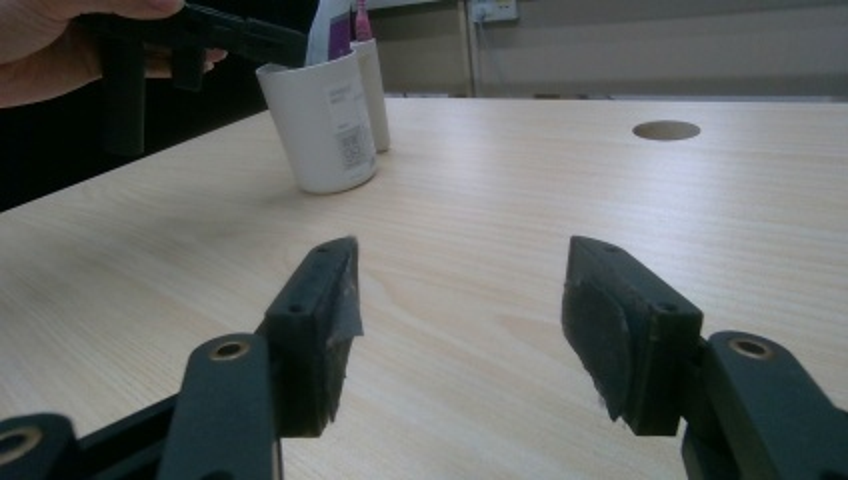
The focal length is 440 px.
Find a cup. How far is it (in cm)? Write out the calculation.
Location: (313, 95)
Edges: (307, 67), (331, 193)
Size in the image = √((331 − 307)² + (193 − 67)²) = 128 px
Actual size ≈ 9.4 cm
Distance from the camera = focal length × actual size ÷ size in the image = 440 × 9.4 ÷ 128 = 32.3 cm
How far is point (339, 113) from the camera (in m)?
0.32
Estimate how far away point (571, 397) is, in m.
0.16
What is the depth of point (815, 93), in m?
1.22
